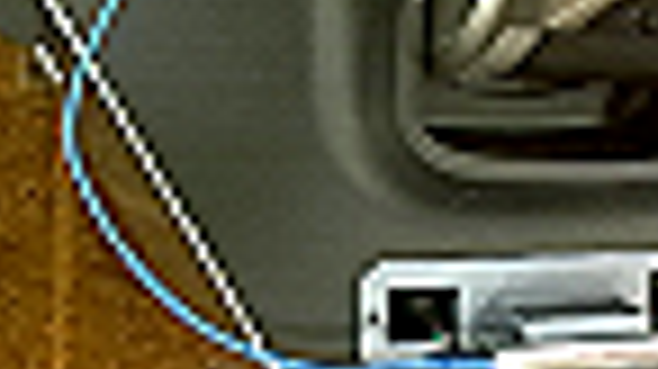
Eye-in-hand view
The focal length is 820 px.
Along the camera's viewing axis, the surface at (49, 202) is 68.9 centimetres out.
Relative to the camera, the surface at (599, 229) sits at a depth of 45.9 centimetres.
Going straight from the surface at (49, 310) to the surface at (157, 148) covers 39.3 centimetres.
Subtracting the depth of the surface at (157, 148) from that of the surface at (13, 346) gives 33.1 centimetres.
